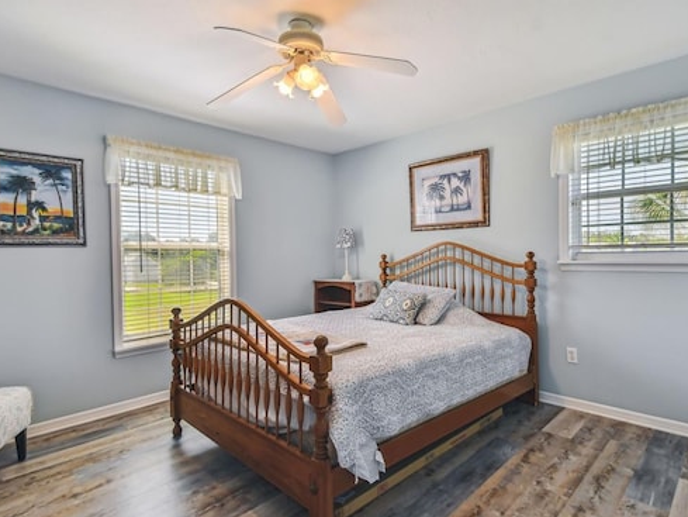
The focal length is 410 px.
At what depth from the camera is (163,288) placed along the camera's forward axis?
3595mm

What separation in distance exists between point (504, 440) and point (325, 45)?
2766 millimetres

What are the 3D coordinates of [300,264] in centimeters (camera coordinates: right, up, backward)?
(-49, -6, -466)

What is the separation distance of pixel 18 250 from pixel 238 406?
6.55ft

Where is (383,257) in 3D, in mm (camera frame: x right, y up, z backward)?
(424, 17, -4326)

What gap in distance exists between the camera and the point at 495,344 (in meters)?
2.80

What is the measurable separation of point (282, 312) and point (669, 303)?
3.39 m

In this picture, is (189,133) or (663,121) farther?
(189,133)

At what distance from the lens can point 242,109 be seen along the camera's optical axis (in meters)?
3.48

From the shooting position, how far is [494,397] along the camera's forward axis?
2.77 metres

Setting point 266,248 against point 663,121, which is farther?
point 266,248

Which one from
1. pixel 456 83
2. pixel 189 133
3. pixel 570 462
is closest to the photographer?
pixel 570 462

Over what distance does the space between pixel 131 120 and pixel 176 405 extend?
7.57ft

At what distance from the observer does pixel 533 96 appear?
3272 mm

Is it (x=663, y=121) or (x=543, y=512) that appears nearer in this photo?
(x=543, y=512)

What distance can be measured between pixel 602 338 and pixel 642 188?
1121 mm

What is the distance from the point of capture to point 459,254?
3817 millimetres

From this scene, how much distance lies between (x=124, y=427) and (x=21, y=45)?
257cm

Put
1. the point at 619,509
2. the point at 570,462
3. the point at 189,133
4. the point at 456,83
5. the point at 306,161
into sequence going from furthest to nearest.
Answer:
the point at 306,161
the point at 189,133
the point at 456,83
the point at 570,462
the point at 619,509

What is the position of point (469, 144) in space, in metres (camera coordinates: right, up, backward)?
(1.16, 1.06, -3.73)

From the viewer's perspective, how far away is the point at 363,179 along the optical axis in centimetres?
471

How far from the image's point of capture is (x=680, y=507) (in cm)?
195

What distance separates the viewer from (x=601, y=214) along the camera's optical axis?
2.99m
